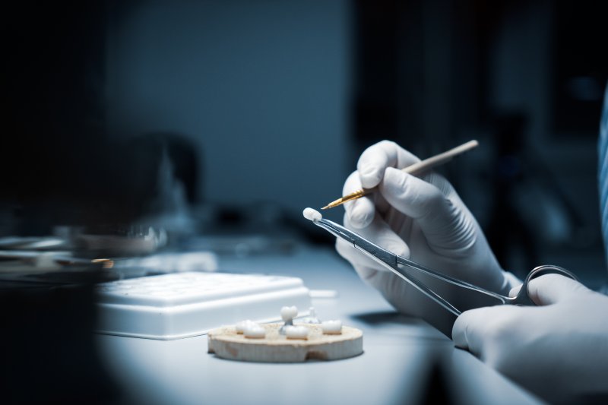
In this picture, how far from the camera is the metal forceps near 422,287 (mm)? Leave out the unit.

602

how far away is the textured beige base near 285,345 from the camera in this shot
Give it in mm. Leave out the unit.

527

how far away is the dental brush near 410,170 from the camera in this shot
Give it in mm. Leave out the unit.

680

need distance the white latex glove near 416,232 to the forceps ring handle near 535,274
Give it in mm. Leave out the unit.

113

how far away is the forceps ring handle near 535,274 from the camera in this shot
Give it in mm. Leave out the unit.

621

